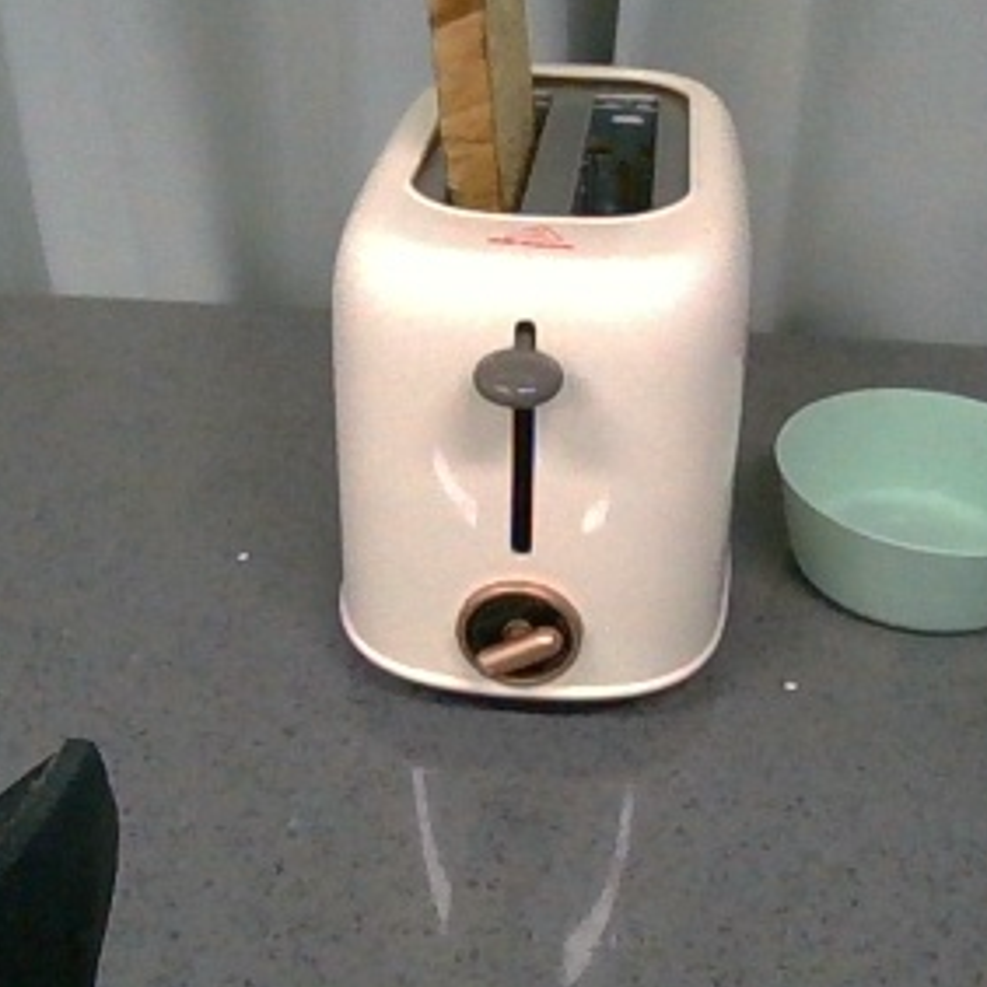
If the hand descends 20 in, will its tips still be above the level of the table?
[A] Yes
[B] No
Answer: B
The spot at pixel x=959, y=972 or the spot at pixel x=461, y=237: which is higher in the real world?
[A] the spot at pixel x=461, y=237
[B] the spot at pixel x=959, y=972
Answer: A
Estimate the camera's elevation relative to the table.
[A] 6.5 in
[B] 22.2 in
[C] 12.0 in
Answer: C
